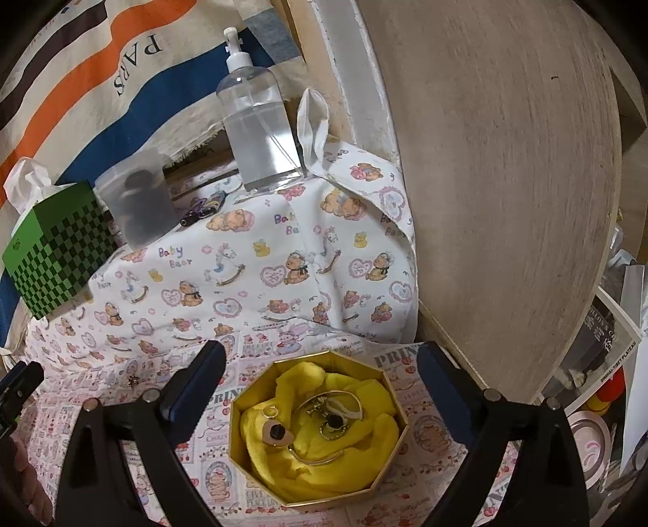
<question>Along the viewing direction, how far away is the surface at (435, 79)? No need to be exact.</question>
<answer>The surface at (435, 79) sits about 11 cm away.</answer>
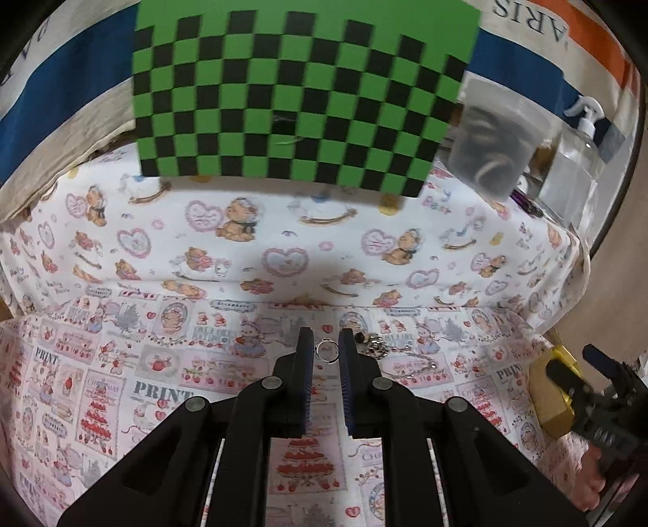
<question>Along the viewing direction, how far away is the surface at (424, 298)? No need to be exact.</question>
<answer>The surface at (424, 298) sits about 25 cm away.</answer>
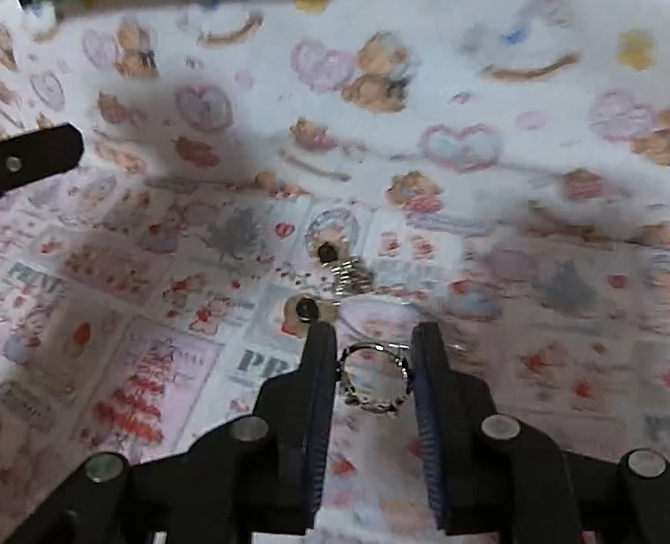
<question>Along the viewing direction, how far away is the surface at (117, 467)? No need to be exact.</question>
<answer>The surface at (117, 467) sits about 7 cm away.</answer>
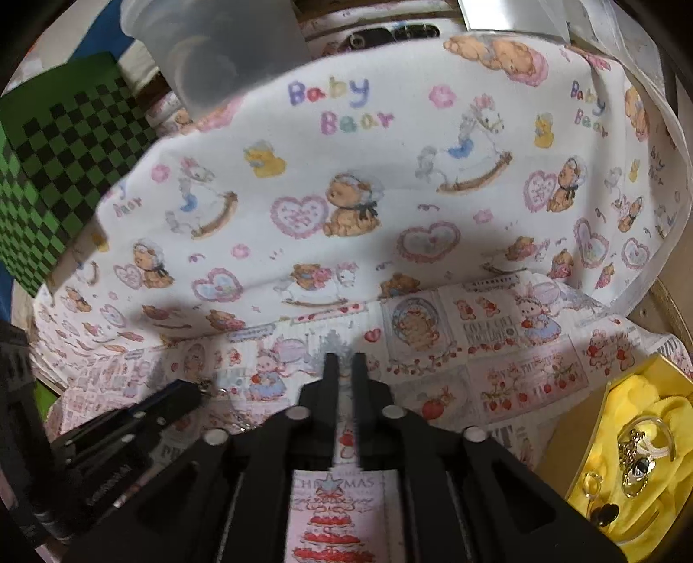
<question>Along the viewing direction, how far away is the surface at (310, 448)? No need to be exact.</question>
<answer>The surface at (310, 448) sits about 7 cm away.</answer>
